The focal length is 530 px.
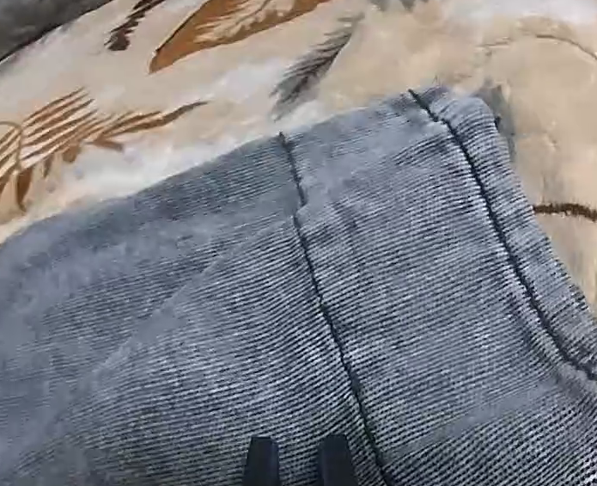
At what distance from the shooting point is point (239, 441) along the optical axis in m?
0.121

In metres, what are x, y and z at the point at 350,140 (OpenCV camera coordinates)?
(0.018, -0.035, 0.180)

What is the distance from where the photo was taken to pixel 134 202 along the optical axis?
0.606 feet

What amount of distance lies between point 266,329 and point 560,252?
91 millimetres

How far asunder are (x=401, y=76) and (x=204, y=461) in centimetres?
18.6

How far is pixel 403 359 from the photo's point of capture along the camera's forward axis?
0.126m

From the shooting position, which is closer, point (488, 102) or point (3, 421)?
point (3, 421)

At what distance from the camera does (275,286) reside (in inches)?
5.65

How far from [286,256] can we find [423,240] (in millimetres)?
39

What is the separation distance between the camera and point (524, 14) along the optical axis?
0.246 meters

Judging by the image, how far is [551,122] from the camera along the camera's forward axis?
0.185 m

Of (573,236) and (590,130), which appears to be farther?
(590,130)

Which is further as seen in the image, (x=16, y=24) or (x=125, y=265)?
(x=16, y=24)

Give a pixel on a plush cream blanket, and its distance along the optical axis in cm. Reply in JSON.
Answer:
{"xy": [541, 69], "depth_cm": 20.6}

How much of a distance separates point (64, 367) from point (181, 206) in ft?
0.221

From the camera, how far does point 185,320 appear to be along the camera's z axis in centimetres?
14.4

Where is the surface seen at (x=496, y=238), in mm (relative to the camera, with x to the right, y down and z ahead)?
(55, -2, 140)

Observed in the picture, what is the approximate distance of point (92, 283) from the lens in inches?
6.43
